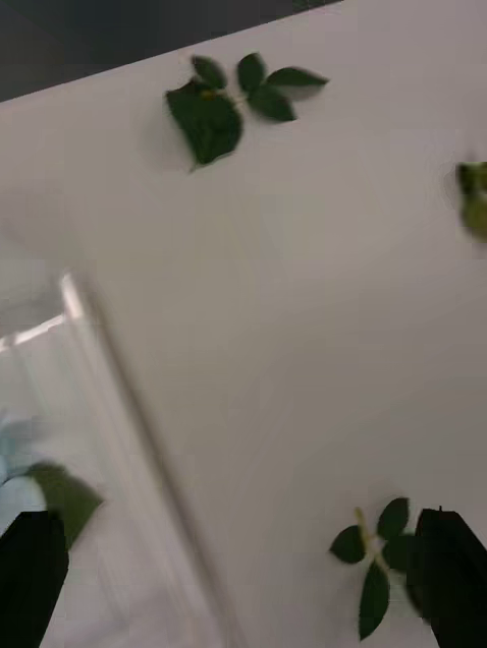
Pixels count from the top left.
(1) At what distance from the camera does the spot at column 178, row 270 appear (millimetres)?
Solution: ~387 mm
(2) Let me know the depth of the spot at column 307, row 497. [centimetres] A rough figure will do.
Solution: ~36 cm
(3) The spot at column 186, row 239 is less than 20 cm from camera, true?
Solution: No
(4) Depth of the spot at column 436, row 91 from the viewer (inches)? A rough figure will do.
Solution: ~19 in
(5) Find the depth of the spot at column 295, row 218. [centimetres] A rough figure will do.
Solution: ~42 cm
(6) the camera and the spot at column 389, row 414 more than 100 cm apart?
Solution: No
